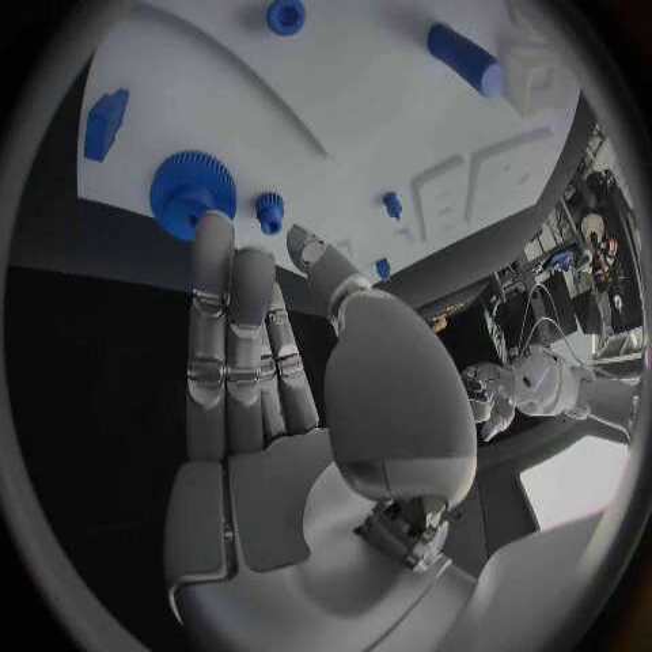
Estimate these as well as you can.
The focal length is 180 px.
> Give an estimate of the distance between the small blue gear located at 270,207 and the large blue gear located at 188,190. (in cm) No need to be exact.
6 centimetres.
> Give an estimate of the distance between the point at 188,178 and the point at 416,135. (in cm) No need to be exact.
15 centimetres.
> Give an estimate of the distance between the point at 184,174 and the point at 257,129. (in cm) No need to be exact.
5 centimetres.
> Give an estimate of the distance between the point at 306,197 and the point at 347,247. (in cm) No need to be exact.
9 centimetres.
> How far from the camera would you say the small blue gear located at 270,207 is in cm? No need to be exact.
11 centimetres.
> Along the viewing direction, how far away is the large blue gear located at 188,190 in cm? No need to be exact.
8 centimetres.
